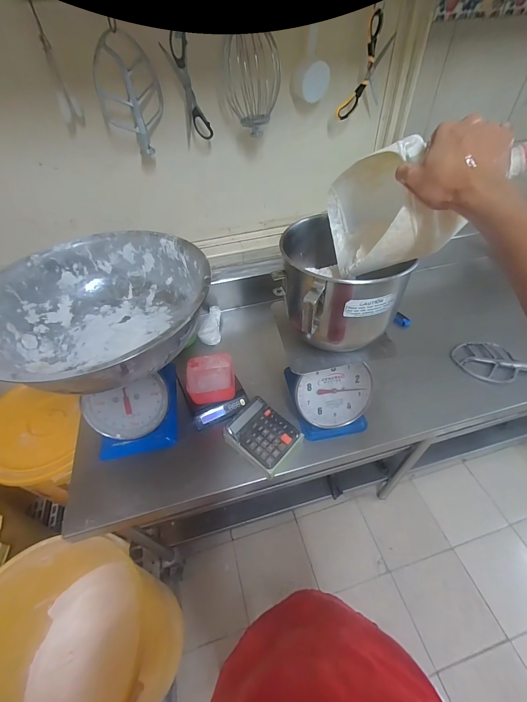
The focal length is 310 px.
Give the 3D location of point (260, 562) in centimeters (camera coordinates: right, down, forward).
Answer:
(-1.2, 89.9, 129.6)

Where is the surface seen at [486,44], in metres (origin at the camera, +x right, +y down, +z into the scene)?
(0.591, -0.811, 0.809)

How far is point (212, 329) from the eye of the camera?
101.8 centimetres

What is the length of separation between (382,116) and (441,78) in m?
0.159

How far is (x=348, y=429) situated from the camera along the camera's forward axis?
2.617 feet

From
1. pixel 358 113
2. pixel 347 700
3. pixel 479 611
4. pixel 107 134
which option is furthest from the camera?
pixel 479 611

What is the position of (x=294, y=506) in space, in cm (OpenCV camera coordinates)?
(13.7, 69.2, 136.3)

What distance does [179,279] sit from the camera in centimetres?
74.2

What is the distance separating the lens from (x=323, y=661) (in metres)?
0.363

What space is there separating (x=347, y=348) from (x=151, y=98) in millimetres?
758

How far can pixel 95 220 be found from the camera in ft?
3.021

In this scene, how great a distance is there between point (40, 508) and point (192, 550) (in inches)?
26.96

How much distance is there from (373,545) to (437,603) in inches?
10.47

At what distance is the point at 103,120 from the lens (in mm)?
749

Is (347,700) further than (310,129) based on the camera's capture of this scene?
No

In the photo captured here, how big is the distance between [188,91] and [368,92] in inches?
19.36

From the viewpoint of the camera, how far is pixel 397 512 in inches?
53.37

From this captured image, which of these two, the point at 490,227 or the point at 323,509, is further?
the point at 323,509

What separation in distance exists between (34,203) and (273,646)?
3.811 ft

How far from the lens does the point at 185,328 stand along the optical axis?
0.561 metres

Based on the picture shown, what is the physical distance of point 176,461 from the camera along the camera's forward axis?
0.784 meters

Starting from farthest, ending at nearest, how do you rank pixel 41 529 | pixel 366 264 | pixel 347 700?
pixel 41 529 > pixel 366 264 > pixel 347 700

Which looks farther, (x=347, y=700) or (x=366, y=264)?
(x=366, y=264)
